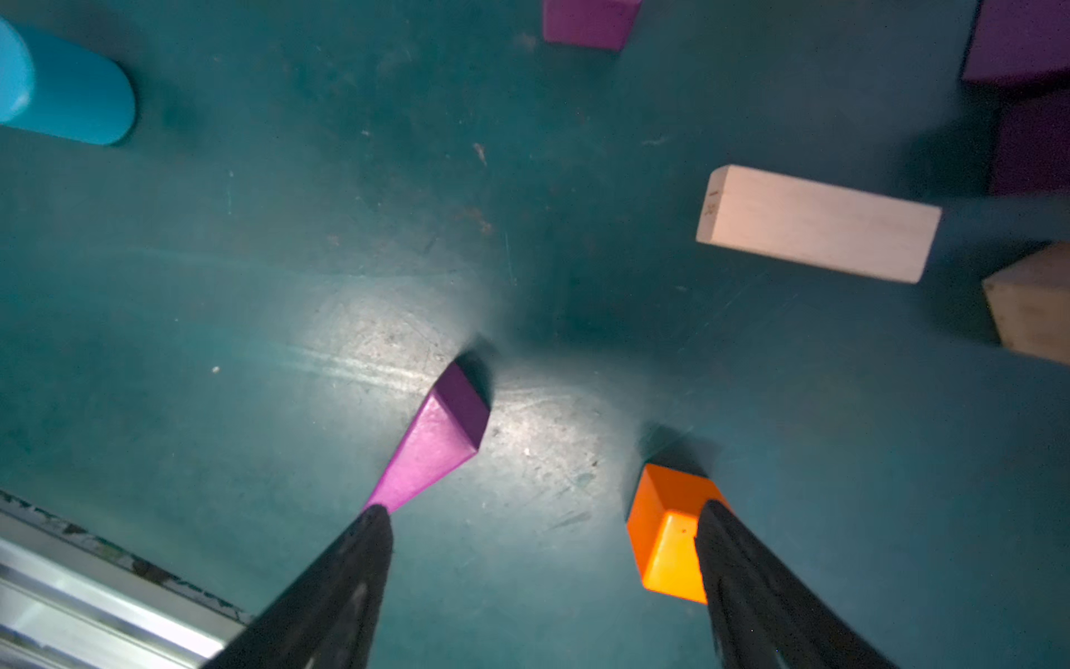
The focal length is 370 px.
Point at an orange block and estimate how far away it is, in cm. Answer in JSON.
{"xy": [666, 532], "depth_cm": 13.0}
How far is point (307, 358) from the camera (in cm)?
15.3
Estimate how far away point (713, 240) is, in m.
0.13
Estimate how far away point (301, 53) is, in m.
0.14
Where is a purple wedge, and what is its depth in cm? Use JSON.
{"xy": [440, 440], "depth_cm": 12.6}
